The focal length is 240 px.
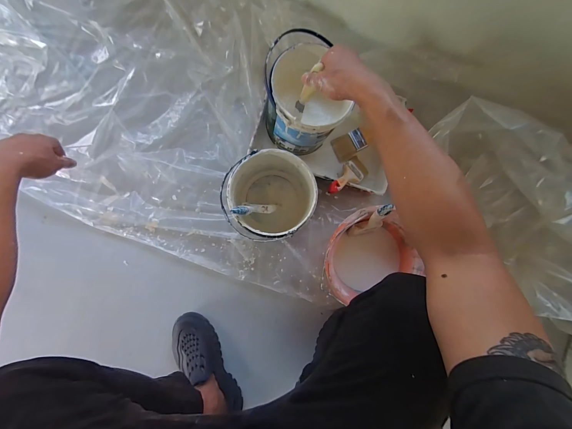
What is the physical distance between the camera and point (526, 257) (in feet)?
1.97

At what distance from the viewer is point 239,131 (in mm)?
658

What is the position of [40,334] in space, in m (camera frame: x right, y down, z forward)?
(-0.622, 0.302, 0.609)

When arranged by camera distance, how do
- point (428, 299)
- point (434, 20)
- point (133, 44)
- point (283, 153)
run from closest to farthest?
point (428, 299) → point (283, 153) → point (434, 20) → point (133, 44)

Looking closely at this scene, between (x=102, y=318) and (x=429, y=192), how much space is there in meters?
0.82

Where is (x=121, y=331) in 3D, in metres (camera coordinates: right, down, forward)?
(-0.445, 0.317, 0.653)

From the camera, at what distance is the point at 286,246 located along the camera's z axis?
2.176ft

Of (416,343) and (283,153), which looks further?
(283,153)

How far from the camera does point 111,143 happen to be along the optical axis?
25.83 inches

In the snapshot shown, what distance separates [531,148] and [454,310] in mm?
514

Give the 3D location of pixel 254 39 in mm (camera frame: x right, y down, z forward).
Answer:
(-92, -500, 687)

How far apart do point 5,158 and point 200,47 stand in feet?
1.75

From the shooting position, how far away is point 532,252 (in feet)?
1.93

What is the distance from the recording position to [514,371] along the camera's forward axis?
18.8cm

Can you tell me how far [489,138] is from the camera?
0.61 metres

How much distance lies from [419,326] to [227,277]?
499 millimetres

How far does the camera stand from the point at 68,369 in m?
0.28

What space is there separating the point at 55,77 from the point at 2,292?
0.69 m

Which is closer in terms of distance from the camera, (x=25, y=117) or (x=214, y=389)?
(x=214, y=389)

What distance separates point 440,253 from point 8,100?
1054 millimetres

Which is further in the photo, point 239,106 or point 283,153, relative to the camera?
point 239,106

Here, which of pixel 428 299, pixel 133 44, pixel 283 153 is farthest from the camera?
pixel 133 44

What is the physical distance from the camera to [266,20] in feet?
2.19
